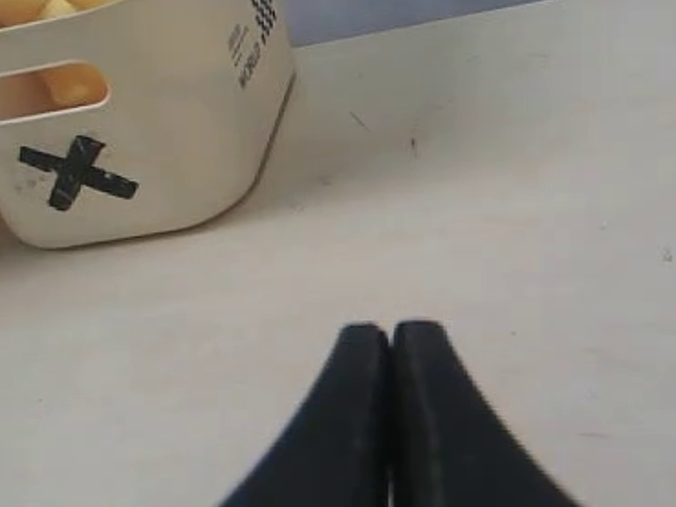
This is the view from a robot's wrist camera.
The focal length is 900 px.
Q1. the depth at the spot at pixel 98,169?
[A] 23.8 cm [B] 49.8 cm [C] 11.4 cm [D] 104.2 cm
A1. B

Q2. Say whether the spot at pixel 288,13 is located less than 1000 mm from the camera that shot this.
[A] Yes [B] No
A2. A

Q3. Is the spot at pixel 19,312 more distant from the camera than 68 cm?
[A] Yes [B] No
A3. B

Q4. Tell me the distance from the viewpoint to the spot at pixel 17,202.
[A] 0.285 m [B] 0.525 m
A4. B

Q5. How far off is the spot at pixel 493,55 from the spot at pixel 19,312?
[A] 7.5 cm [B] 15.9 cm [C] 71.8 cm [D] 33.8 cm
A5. D

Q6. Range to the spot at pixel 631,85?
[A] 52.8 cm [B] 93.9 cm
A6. A

